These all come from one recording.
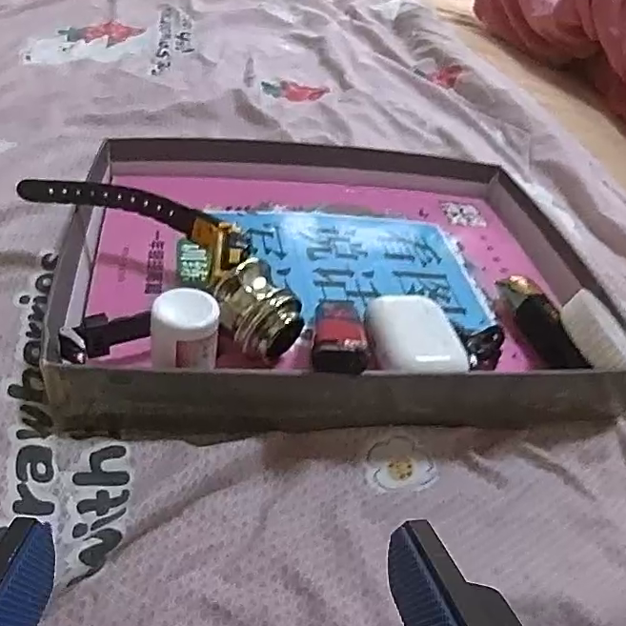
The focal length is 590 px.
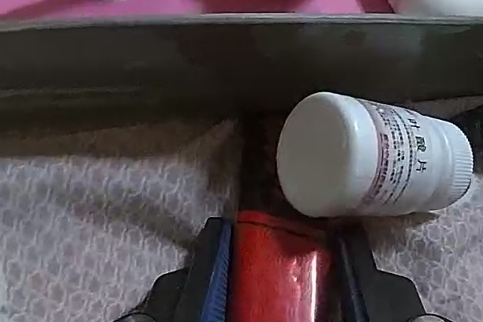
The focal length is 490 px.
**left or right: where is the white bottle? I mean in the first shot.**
Left.

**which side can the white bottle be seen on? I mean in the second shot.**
Right.

